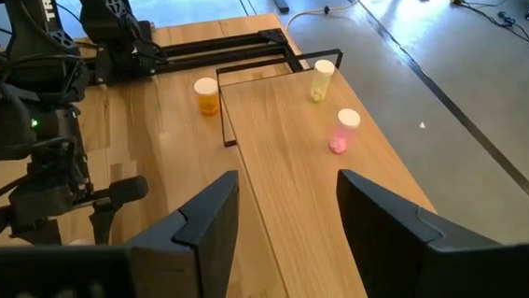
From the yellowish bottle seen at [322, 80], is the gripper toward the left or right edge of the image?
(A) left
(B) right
A

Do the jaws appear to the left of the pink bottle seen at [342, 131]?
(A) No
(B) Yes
B

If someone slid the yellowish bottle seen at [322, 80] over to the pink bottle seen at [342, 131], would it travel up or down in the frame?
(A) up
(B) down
B

